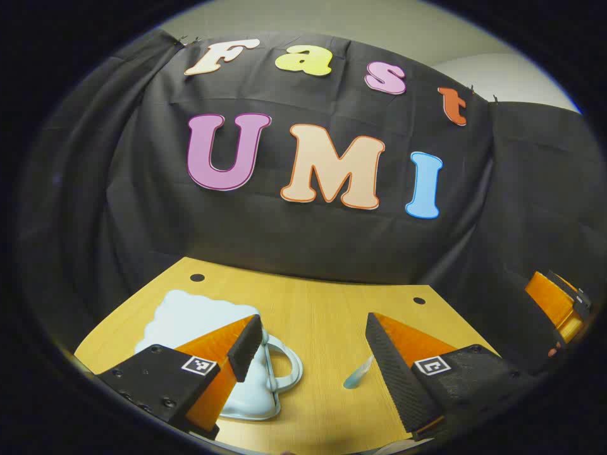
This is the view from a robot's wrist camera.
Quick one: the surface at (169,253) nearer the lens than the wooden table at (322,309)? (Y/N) N
